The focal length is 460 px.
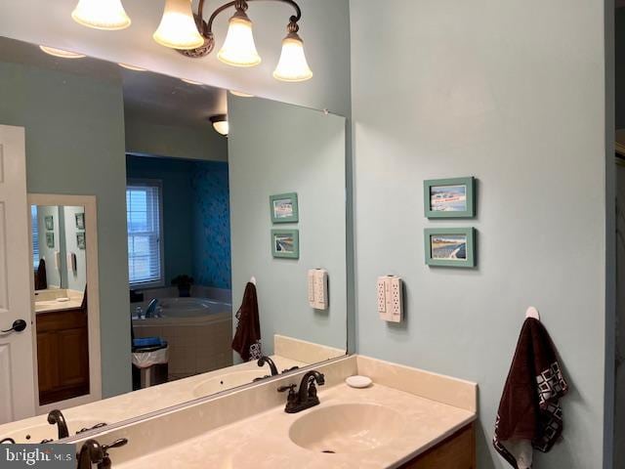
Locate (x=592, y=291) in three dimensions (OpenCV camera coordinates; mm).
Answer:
(854, 174, 1399)

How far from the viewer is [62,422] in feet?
4.01

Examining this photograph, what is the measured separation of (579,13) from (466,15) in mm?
387

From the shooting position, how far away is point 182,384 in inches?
60.1

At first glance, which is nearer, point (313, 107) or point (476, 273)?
point (476, 273)

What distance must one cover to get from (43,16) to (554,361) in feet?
5.87

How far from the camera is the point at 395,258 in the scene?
1.90 meters

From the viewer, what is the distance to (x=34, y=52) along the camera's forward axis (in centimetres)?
121

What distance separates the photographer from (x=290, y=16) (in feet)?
5.87

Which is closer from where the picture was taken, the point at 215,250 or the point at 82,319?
the point at 82,319

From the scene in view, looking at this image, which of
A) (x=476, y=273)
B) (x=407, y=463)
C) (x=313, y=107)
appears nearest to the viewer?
(x=407, y=463)

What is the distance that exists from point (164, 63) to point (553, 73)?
124 cm

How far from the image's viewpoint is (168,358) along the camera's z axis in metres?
1.52

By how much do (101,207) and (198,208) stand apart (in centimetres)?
34

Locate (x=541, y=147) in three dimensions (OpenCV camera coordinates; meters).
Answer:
(0.75, -0.28, 1.49)

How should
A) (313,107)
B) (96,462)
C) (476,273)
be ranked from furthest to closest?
(313,107) > (476,273) > (96,462)

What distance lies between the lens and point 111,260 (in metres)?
1.39

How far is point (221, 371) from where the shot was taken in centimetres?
164

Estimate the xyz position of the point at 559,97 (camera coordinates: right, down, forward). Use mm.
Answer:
(781, -435, 1452)

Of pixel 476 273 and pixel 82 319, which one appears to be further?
pixel 476 273

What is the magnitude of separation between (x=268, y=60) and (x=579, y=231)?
49.0 inches

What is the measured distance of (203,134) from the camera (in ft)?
5.28

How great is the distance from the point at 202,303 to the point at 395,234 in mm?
817
